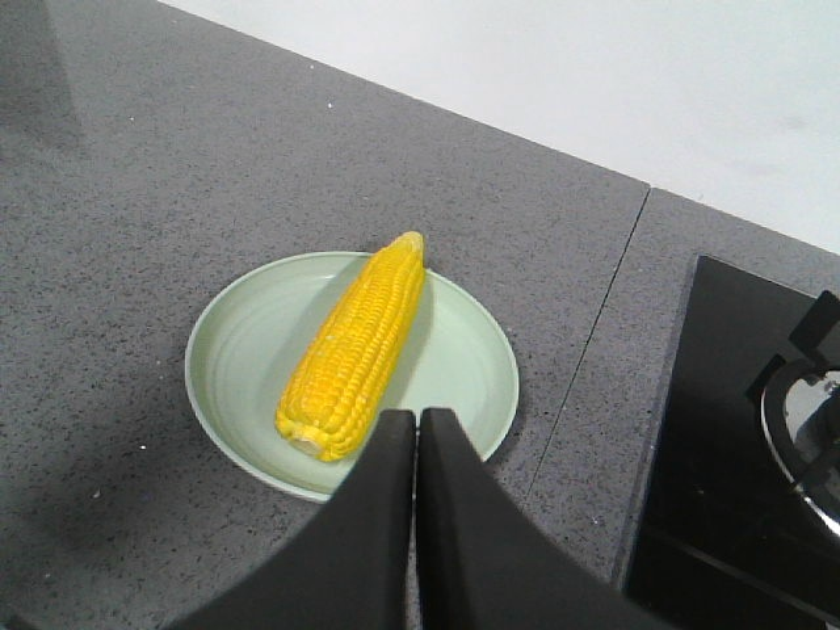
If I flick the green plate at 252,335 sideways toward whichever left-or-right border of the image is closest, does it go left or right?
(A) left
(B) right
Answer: A
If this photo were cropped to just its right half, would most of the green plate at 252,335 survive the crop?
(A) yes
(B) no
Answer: B
